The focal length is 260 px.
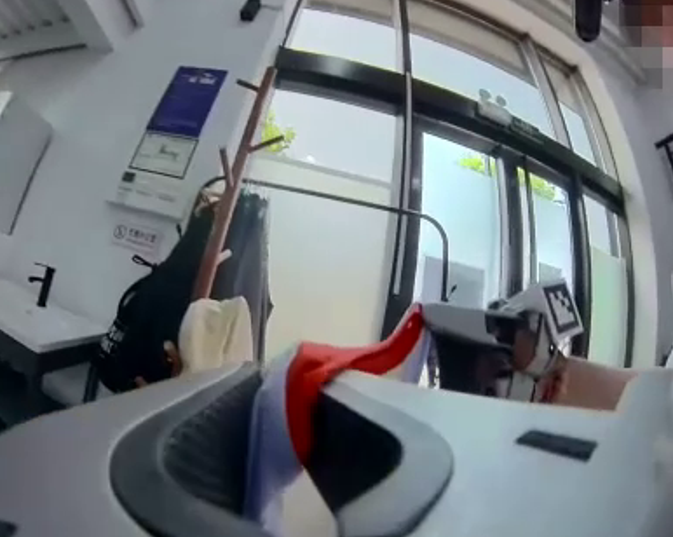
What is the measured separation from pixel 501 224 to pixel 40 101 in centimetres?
313.2

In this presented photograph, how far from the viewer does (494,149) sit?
5.760 ft

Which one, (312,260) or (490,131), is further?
(490,131)

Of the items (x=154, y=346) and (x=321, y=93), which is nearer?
(x=154, y=346)

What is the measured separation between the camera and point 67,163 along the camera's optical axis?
2.716 feet

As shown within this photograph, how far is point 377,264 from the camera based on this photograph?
4.824ft

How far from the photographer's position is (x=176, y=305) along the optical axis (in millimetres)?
587

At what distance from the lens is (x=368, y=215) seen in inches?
59.07

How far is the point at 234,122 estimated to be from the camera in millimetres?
1037

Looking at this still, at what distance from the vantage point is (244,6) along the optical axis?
3.536ft

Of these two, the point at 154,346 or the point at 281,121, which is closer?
the point at 154,346

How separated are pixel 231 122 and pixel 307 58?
2.969ft

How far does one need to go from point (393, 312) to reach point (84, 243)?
155.7cm

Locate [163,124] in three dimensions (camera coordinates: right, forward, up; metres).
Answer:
(-0.802, 0.952, 0.685)

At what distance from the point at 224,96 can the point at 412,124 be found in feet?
3.941

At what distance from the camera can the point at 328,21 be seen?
5.806 feet

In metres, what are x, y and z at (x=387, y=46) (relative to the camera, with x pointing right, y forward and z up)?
(0.540, 1.823, 1.848)

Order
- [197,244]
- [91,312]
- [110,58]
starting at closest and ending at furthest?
[197,244] → [91,312] → [110,58]

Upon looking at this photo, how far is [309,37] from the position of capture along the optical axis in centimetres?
167.9

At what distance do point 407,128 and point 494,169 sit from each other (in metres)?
0.749

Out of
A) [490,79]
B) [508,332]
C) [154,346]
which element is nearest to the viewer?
[508,332]

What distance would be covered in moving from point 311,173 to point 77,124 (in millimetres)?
1403

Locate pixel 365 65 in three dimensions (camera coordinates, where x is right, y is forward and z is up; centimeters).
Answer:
(26.6, 153.5, 137.8)
